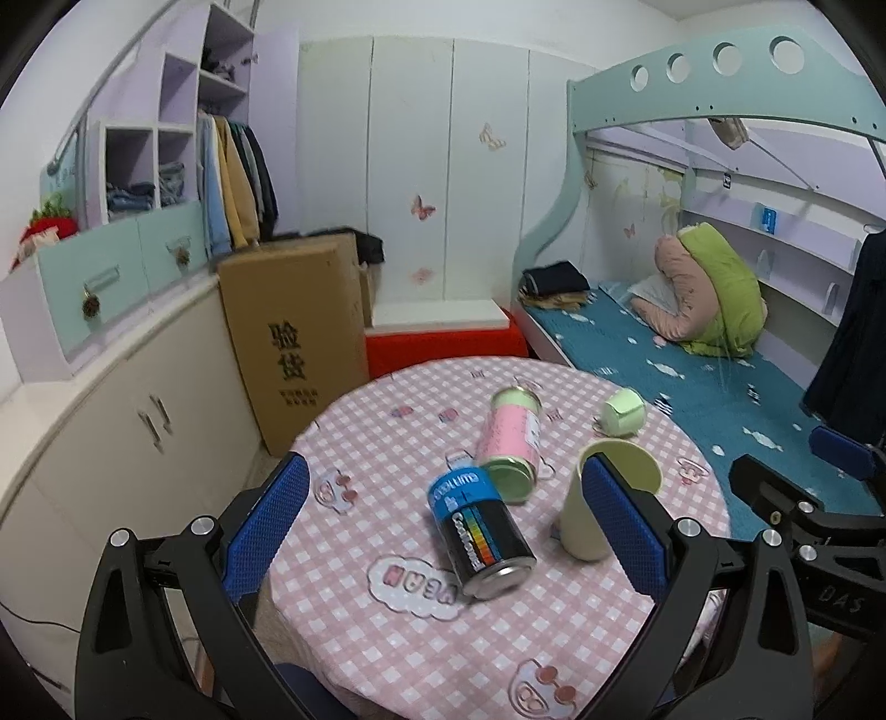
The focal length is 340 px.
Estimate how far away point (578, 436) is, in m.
0.441
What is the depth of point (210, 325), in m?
0.932
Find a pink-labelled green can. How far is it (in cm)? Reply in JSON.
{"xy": [509, 443], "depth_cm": 33.9}
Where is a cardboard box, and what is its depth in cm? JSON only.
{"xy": [293, 306], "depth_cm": 102.9}
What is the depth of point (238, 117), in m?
1.128
